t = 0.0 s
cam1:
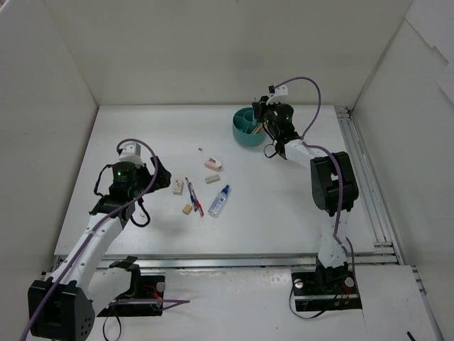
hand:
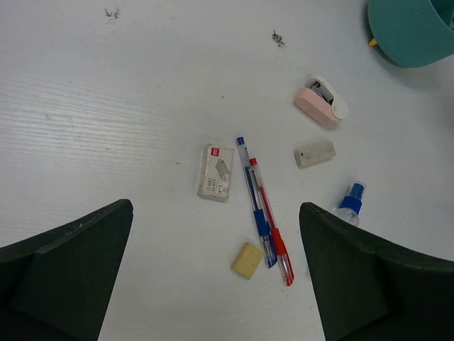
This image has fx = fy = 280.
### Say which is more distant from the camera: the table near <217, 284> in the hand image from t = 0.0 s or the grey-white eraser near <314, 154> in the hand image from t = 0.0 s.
grey-white eraser

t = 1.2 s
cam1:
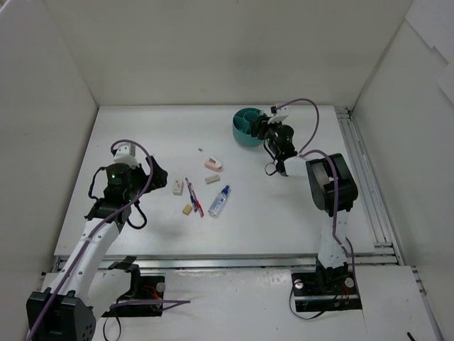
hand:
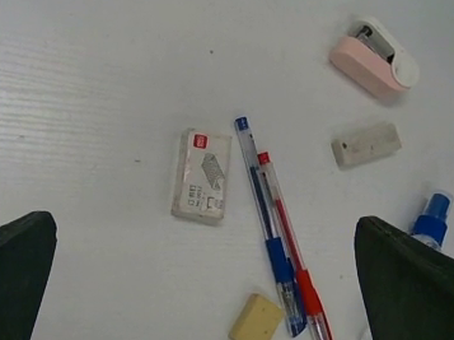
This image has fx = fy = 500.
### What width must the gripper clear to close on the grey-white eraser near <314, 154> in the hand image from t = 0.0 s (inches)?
1

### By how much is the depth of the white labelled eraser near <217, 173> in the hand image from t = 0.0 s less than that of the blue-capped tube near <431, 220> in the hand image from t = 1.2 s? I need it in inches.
3

